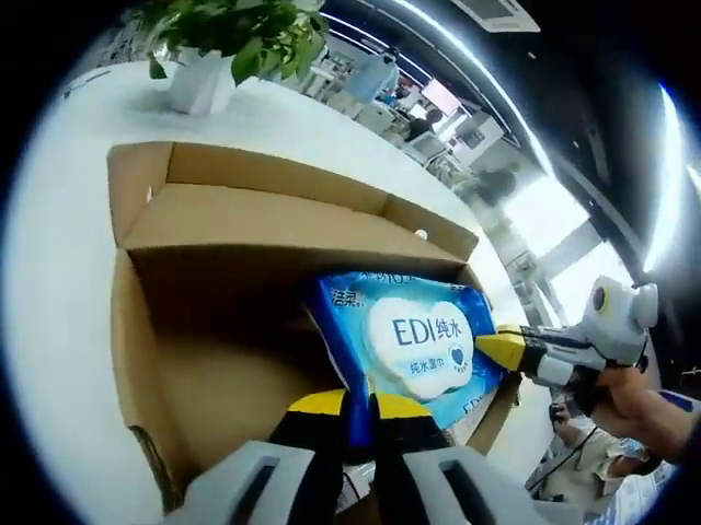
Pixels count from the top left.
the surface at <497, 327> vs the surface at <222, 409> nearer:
The surface at <222, 409>
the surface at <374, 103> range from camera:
209.0 cm
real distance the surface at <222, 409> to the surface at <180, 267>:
9.4 cm
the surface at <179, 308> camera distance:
10.4 cm
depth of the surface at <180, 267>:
7.9 cm
